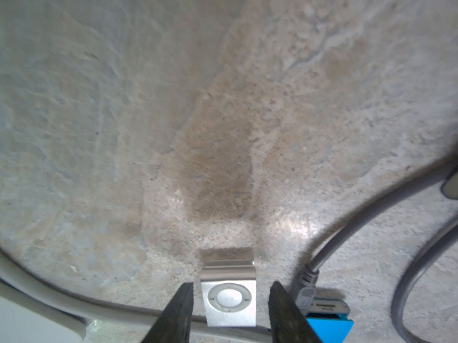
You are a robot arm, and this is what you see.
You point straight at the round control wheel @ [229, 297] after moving 0.1 cm left and 1.0 cm down.
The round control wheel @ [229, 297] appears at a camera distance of 10.2 cm.
